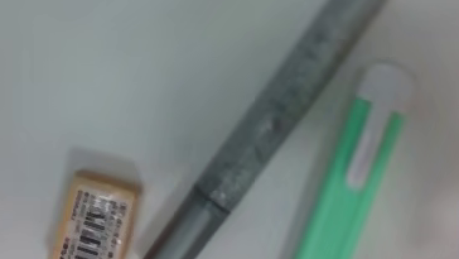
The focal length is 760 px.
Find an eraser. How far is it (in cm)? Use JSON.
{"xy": [93, 234], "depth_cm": 23.0}
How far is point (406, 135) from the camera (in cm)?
23.2
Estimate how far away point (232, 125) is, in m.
0.24
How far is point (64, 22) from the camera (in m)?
0.25
